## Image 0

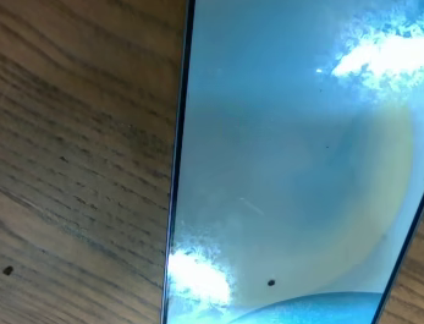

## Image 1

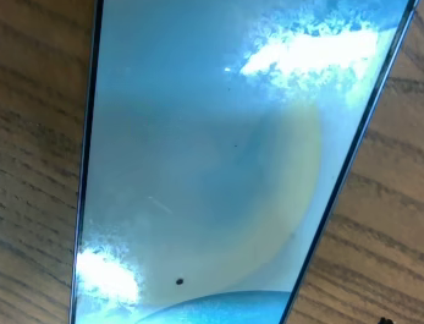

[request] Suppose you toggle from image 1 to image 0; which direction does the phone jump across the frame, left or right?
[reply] right
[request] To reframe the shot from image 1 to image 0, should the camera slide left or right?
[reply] left
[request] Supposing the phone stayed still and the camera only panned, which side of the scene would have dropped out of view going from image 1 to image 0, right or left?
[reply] right
